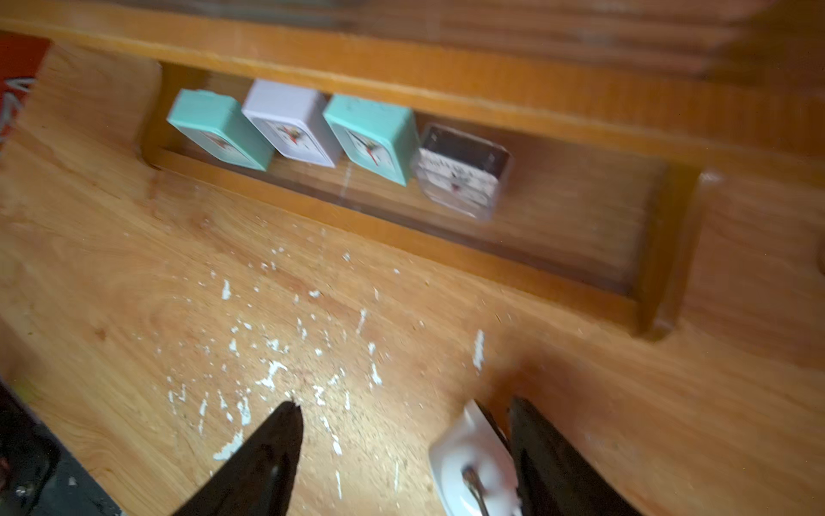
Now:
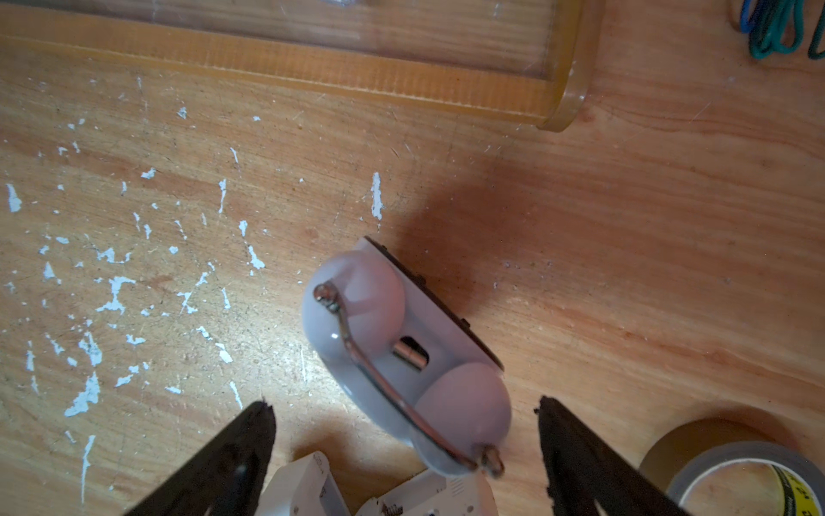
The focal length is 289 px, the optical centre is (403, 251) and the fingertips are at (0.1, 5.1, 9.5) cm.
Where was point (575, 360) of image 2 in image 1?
out of view
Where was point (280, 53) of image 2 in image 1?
[427, 242]
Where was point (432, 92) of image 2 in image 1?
[538, 291]
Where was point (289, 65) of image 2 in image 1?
[433, 251]
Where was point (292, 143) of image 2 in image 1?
[419, 294]
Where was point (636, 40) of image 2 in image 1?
[726, 271]
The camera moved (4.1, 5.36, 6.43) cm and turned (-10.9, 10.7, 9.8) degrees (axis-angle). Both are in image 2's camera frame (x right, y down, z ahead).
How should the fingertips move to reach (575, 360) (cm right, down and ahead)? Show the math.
Same point in image 1: out of view, so can't triangulate
Depth ≈ 18.5 cm
Right of the camera ≈ 11.1 cm
Down from the camera ≈ 6.5 cm
Offset = (right, down, depth) - fingertips = (11.1, 6.5, 18.5) - (0.1, 5.1, 9.5) = (11.0, 1.4, 9.0) cm
Between the fingers? no
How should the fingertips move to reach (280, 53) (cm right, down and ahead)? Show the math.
Same point in image 1: (427, 242)
Lens distortion: small, but non-square pixels can throw off triangulation
Depth ≈ 16.5 cm
Right of the camera ≈ -7.0 cm
Down from the camera ≈ -10.5 cm
Offset = (right, down, depth) - fingertips = (-7.0, -10.5, 16.5) - (0.1, 5.1, 9.5) = (-7.1, -15.6, 7.0) cm
Between the fingers? no
